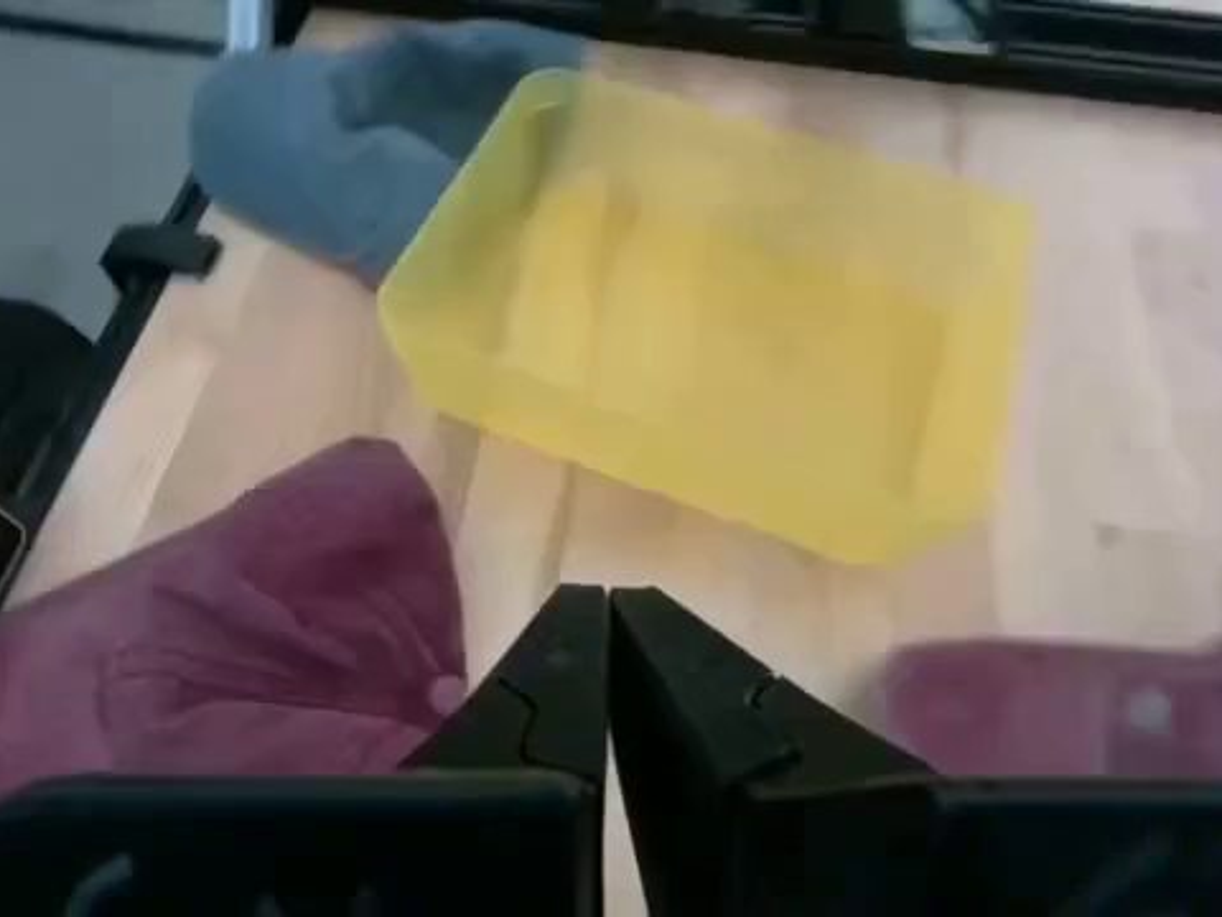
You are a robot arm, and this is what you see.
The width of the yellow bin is 26.0 cm.
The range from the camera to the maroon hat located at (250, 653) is 29.7 cm.
